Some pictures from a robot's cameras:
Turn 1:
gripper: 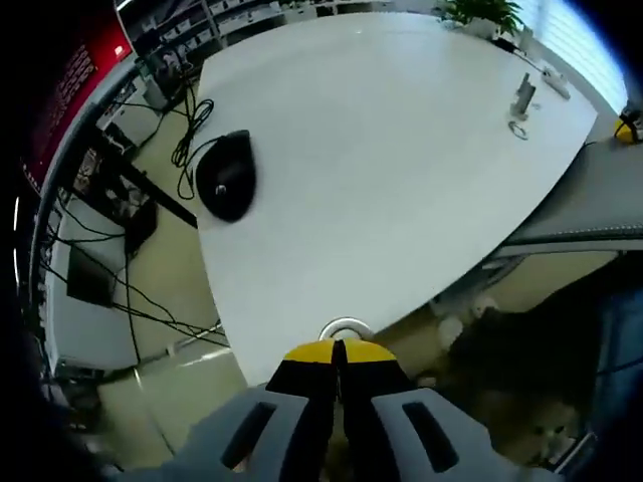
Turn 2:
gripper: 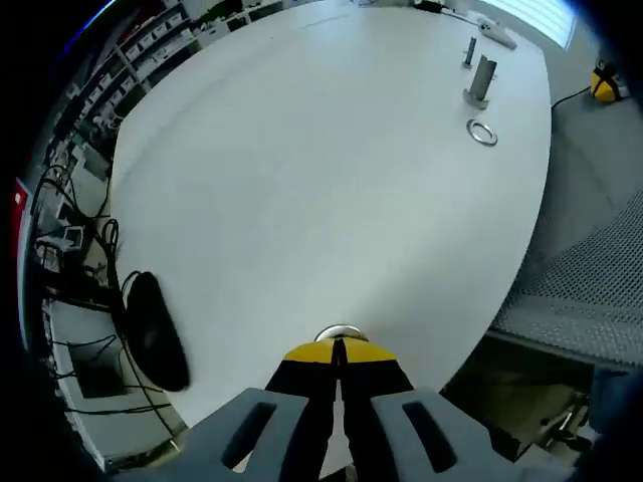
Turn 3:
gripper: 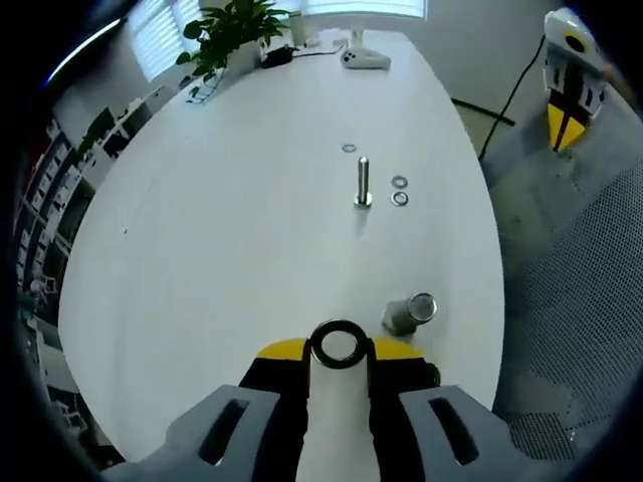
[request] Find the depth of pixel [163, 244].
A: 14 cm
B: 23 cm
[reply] B
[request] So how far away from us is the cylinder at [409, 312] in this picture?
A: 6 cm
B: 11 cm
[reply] B
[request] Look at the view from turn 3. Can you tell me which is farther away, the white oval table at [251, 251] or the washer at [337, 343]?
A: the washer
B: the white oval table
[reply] B
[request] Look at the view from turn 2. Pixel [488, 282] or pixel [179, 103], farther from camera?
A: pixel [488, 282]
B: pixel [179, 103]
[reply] B
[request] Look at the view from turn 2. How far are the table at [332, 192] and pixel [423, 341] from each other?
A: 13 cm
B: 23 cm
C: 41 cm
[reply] A
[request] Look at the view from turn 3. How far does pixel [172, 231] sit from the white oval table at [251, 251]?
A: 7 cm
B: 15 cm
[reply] B
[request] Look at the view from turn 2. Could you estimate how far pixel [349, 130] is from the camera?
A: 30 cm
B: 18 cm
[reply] B
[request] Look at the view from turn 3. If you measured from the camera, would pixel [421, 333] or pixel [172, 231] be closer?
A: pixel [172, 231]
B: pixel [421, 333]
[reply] B
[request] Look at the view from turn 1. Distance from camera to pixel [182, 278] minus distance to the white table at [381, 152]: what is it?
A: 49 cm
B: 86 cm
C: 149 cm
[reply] B
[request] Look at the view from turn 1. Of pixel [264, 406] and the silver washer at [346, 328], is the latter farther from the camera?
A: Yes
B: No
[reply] A
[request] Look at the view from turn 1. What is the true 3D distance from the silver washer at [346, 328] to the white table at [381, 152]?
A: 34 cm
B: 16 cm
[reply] B
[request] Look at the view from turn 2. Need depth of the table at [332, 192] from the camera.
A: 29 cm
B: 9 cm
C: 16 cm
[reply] C
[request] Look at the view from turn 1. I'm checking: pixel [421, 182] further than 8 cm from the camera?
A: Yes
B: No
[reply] A
